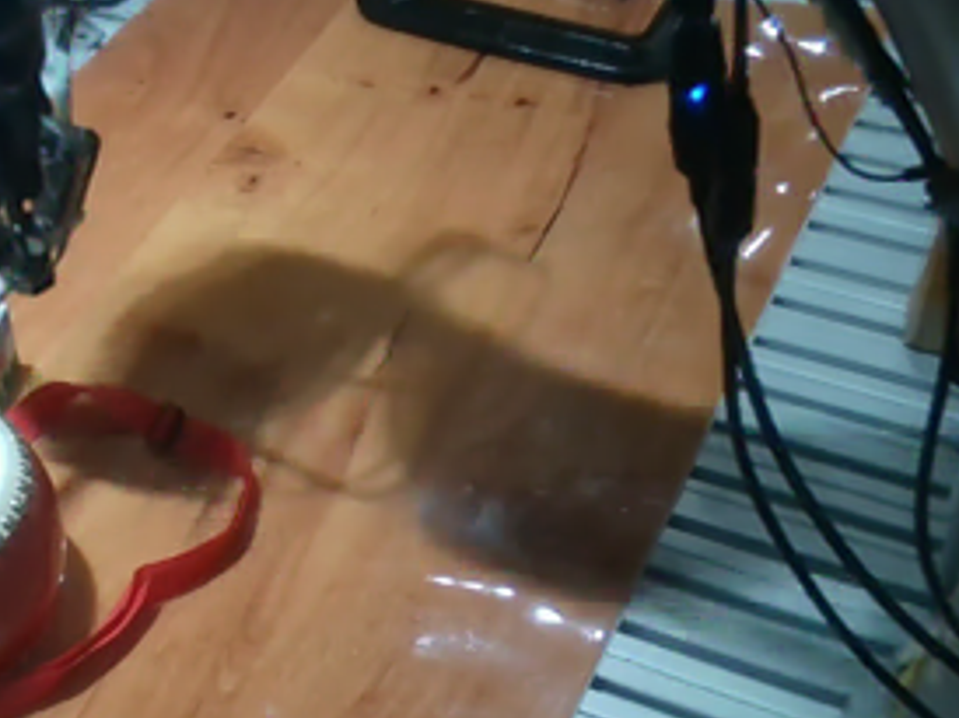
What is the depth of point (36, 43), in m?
0.849
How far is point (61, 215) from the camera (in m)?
0.890
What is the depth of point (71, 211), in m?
0.897
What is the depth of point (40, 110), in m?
0.863
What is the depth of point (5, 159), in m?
0.873
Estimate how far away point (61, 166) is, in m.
0.855
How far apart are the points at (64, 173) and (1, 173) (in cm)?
4.2
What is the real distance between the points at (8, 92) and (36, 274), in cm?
10.8
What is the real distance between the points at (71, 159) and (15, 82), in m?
0.048
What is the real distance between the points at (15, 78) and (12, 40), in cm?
2.0
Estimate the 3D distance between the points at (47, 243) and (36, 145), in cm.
5.9
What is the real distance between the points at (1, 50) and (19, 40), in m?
0.012
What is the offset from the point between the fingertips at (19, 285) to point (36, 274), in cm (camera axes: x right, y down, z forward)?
1.5, -0.3, -2.2
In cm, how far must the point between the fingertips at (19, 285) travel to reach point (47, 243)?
3.9
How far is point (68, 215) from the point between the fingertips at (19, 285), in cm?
6.6
